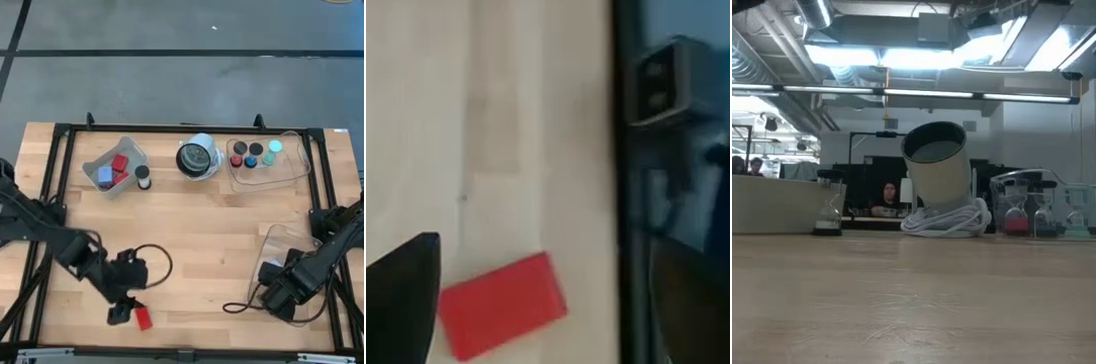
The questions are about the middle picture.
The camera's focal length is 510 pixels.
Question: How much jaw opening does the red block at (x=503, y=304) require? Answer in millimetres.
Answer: 35

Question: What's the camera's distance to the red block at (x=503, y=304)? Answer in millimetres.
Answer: 244

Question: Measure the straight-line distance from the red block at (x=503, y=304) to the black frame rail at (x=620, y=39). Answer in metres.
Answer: 0.184

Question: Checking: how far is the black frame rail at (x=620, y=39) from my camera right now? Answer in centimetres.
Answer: 32.2

